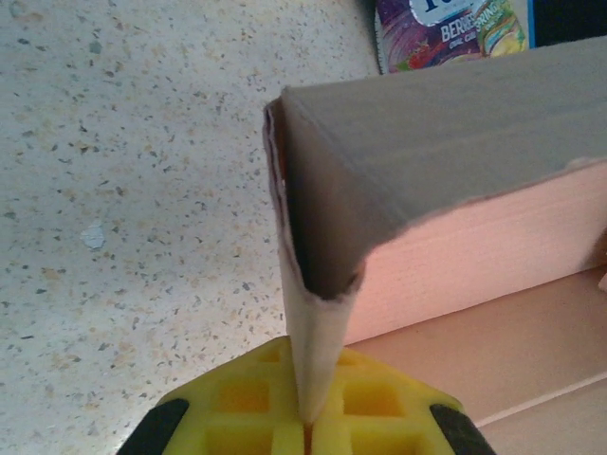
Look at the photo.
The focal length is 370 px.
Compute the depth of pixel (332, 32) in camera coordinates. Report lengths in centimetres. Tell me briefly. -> The camera is separated from pixel (332, 32) by 23.8 cm.
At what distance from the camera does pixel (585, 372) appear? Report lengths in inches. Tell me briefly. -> From where the picture was taken, pixel (585, 372) is about 5.0 in away.
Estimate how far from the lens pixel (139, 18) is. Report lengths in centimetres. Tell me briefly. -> Pixel (139, 18) lies at roughly 15.0 cm from the camera.
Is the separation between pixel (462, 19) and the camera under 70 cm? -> Yep
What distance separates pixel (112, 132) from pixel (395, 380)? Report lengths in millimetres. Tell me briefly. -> The segment joining pixel (112, 132) and pixel (395, 380) has a length of 133 mm.
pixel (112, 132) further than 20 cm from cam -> Nope
